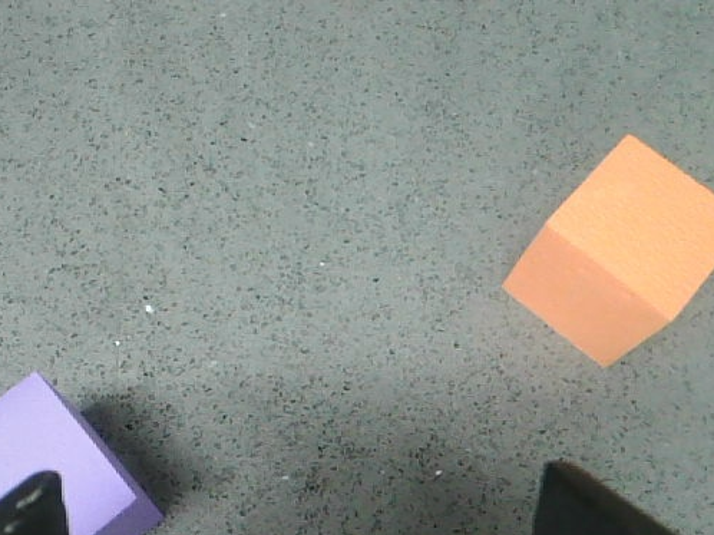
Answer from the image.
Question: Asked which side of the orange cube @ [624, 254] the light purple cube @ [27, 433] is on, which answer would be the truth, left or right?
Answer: left

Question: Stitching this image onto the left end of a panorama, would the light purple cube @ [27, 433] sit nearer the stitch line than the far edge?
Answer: no

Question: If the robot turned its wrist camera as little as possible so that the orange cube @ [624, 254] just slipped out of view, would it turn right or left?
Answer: left

